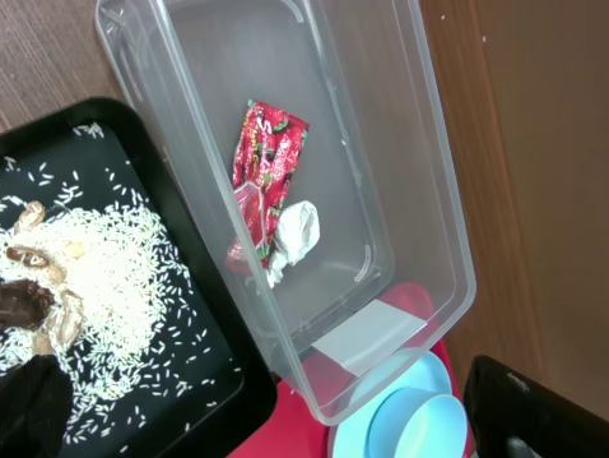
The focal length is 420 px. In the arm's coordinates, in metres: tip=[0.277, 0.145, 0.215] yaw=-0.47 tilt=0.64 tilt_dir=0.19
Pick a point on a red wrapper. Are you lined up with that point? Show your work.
Red wrapper: pixel (274, 129)
Spot straight below the gripper: (103, 253)
Gap right in the picture ≈ 0.130 m
Gap up in the picture ≈ 0.095 m
Picture right, in the arm's axes = (cos(yaw), sin(yaw)) = (cos(-0.47), sin(-0.47)) = (0.892, -0.453)
Picture up, in the arm's axes = (-sin(yaw), cos(yaw)) = (0.453, 0.892)
Move = gap right · picture right + gap up · picture up = 0.130 · (0.892, -0.453) + 0.095 · (0.453, 0.892) = (0.159, 0.026) m
Goal = tip + move = (0.277, 0.145) + (0.159, 0.026) = (0.436, 0.171) m
Distance to move = √(0.159² + 0.026²) = 0.161 m
Lined up (within 0.02 m)? 0.161 ≥ 0.02, so no
